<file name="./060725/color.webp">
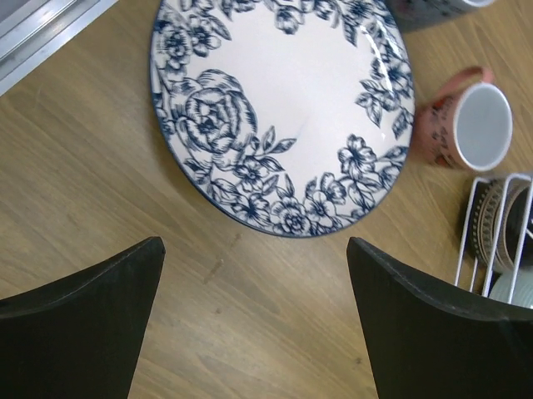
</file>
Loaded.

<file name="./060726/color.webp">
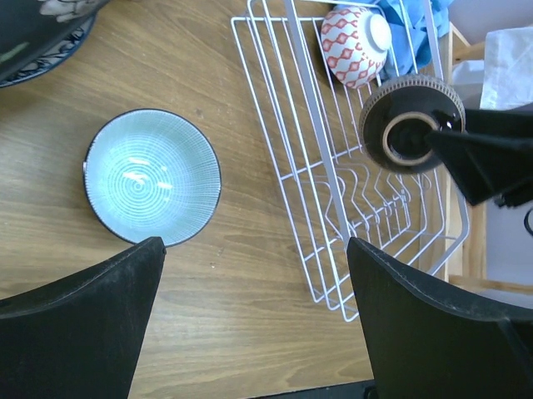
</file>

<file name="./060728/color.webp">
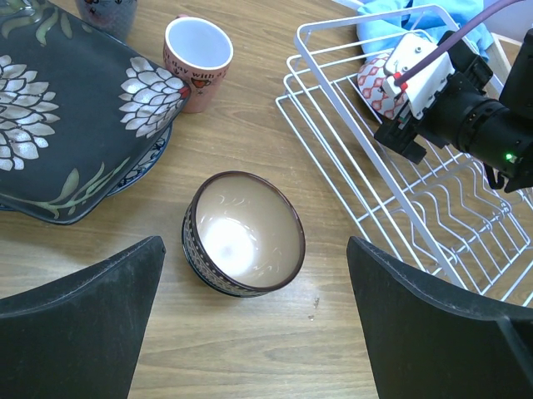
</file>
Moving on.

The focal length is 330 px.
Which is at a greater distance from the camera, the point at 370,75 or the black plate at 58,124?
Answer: The point at 370,75
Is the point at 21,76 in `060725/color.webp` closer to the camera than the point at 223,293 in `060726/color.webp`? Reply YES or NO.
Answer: YES
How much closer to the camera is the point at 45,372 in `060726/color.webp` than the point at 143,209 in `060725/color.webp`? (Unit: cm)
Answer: 18.3 centimeters
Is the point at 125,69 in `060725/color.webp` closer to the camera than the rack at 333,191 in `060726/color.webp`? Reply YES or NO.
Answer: YES
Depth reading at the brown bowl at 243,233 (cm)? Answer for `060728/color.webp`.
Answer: 30.7 centimeters
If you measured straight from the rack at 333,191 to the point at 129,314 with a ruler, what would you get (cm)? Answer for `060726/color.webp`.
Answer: 25.2 centimeters
